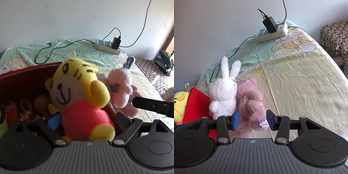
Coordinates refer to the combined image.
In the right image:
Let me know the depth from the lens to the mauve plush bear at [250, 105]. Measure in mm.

212mm, roughly.

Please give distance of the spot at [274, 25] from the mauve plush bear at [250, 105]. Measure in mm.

About 344mm, straight-line.

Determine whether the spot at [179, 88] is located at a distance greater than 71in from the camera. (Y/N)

N

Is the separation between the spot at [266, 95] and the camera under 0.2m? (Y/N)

N

